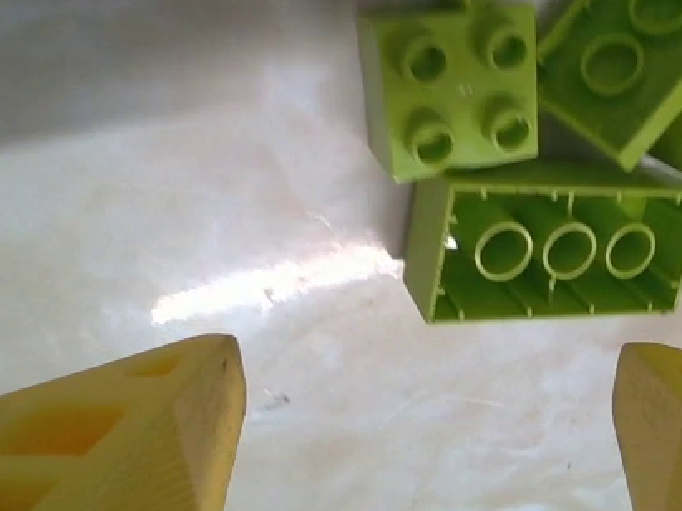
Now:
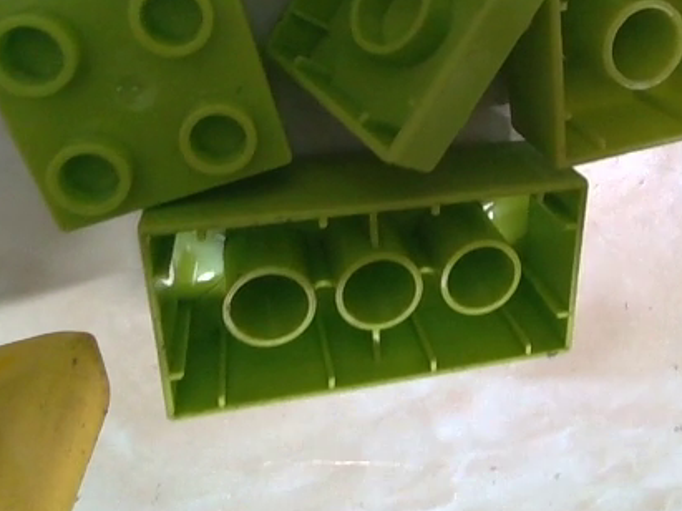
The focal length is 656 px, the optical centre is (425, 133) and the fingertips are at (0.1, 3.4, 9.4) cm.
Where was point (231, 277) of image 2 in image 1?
[483, 227]
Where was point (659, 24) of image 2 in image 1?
out of view
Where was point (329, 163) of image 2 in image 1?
[551, 159]
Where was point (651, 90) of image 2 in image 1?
out of view
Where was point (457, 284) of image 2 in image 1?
[610, 255]
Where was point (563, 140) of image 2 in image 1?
out of view
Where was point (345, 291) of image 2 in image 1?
[551, 247]
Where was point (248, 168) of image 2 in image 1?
[522, 155]
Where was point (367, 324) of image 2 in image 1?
[558, 273]
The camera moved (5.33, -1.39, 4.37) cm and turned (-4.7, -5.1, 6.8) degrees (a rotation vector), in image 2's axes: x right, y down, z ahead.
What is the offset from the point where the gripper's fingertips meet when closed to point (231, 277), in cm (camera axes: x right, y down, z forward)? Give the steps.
In image 1: (483, 227)
Lens distortion: small
Corrected for the turn = (483, 227) rotated by (4.7, 5.1, -6.8) degrees = (549, 163)
Parallax in x = 549 − 231 = 318 px
Pixels from centre = 549 − 425 = 124 px
Depth = (focal length × move right − pixels from centre × move ahead) ÷ parallax = (656 × 5.33 − 124 × 4.37) ÷ 318 = (3496.48 − 541.88) ÷ 318 = 2954.6 ÷ 318 = 9.3 cm
Right of the camera = (x − centre x) × depth ÷ focal length = (231 − 425) × 9.3 ÷ 656 = -2.8 cm
Down from the camera = (y − centre y) × depth ÷ focal length = (277 − 133) × 9.3 ÷ 656 = 2.0 cm
From the fingertips = (right, down, depth) − fingertips = (-2.8, 2.0, 9.3) − (0.1, 3.4, 9.4) = (-2.9, -1.4, -0.1) cm
Between the fingers? maybe
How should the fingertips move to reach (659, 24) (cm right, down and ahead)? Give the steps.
In image 1: out of view, so can't triangulate
Depth ≈ 9.7 cm
Right of the camera = (x − centre x) × depth ÷ focal length = (659 − 425) × 9.7 ÷ 656 = 3.5 cm
Down from the camera = (y − centre y) × depth ÷ focal length = (24 − 133) × 9.7 ÷ 656 = -1.6 cm
From the fingertips = (right, down, depth) − fingertips = (3.5, -1.6, 9.7) − (0.1, 3.4, 9.4) = (3.4, -5.0, 0.3) cm
Between the fingers? no
